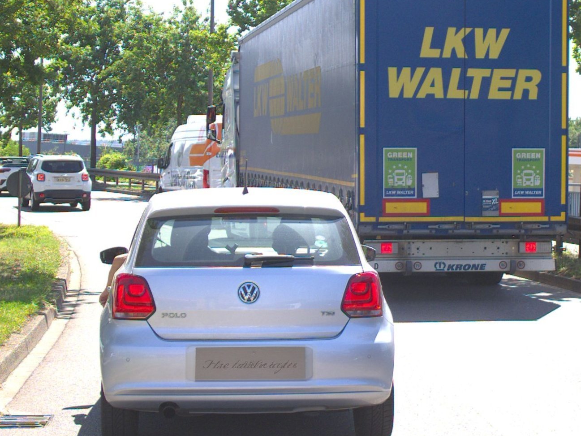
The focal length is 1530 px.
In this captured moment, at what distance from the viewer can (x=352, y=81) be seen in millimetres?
19005

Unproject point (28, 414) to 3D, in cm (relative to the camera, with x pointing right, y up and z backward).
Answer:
(-168, -125, -988)

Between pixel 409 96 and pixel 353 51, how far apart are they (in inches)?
47.3

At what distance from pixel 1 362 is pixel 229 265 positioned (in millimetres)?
2548

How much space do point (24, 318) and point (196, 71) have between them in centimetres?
4296

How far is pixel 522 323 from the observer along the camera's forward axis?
15847 millimetres

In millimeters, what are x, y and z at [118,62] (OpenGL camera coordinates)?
(-7698, 6876, -68580)

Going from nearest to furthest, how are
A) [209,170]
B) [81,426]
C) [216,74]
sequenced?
1. [81,426]
2. [209,170]
3. [216,74]

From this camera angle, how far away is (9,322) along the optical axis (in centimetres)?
1393

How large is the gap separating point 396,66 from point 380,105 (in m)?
0.54

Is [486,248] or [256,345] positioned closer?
[256,345]

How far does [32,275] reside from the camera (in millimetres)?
20020

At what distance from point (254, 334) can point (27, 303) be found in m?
7.82

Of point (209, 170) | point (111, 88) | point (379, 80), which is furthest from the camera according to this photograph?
point (111, 88)

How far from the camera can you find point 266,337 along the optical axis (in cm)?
826

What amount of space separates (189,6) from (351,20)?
41955 millimetres

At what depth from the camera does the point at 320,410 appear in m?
8.09

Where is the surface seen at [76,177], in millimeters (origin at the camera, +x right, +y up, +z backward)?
(-6443, 1211, -46190)

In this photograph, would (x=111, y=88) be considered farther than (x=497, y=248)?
Yes

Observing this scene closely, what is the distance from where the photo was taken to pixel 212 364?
8.01 metres

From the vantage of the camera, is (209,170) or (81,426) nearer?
(81,426)

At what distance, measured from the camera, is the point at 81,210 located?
146 feet

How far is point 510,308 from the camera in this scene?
17.5 meters
